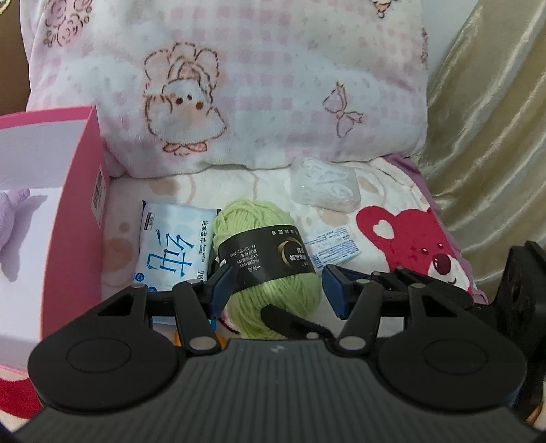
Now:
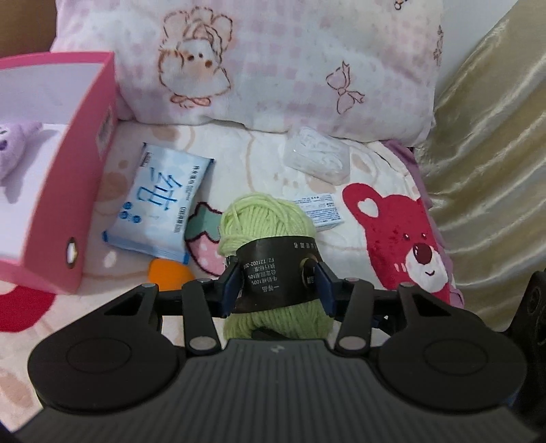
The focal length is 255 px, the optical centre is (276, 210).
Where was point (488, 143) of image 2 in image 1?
[482, 135]
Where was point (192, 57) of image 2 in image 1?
[180, 100]
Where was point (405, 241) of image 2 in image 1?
[424, 256]
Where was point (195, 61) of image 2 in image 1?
[185, 104]
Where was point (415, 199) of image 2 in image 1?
[425, 210]
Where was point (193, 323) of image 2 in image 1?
on the gripper
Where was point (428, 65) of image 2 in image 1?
[417, 71]
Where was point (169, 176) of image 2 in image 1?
[178, 237]
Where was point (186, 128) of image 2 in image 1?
[185, 178]
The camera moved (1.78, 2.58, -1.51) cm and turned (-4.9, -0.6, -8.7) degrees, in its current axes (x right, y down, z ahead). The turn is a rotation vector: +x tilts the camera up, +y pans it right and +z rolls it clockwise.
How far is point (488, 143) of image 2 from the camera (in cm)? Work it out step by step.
Same point in image 1: (482, 135)
Lens distortion: too large to triangulate
Depth ≈ 53.6 cm
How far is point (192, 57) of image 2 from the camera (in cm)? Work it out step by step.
Same point in image 1: (180, 100)
Lens distortion: too large to triangulate
Depth ≈ 24.0 cm
